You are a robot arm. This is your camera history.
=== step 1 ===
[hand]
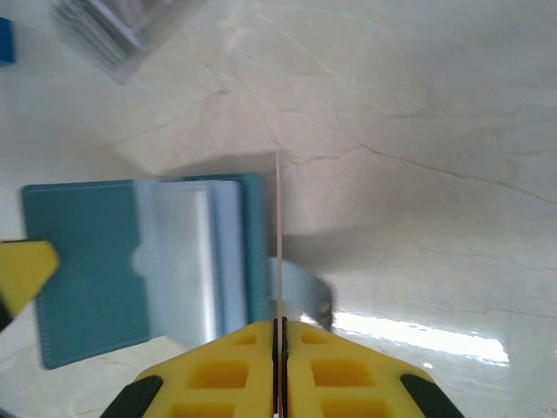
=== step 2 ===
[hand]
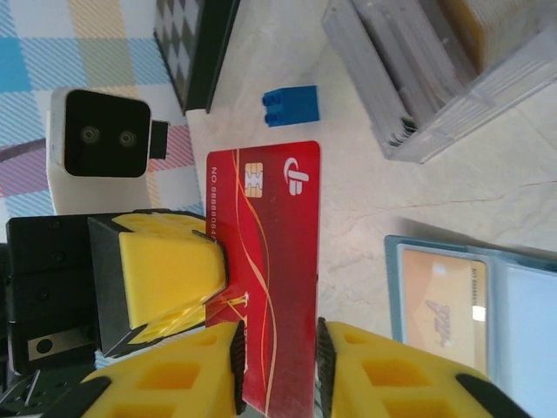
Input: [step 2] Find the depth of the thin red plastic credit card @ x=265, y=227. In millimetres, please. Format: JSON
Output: {"value_mm": 104}
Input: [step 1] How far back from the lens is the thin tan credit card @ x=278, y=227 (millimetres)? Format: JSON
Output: {"value_mm": 182}
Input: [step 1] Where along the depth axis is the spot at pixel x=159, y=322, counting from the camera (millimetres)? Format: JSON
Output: {"value_mm": 207}
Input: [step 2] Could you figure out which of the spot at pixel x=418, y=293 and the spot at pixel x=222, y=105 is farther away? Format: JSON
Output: {"value": "spot at pixel x=222, y=105"}
